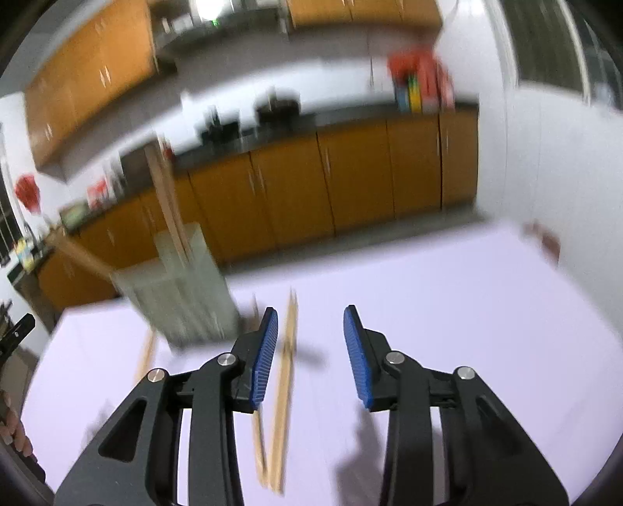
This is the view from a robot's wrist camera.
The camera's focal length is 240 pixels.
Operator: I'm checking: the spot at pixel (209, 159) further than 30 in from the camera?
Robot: yep
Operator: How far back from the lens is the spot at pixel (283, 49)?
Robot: 132.9 cm
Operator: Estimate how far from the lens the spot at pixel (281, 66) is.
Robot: 140.9 cm
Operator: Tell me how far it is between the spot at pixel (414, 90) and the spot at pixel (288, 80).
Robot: 96.3 cm
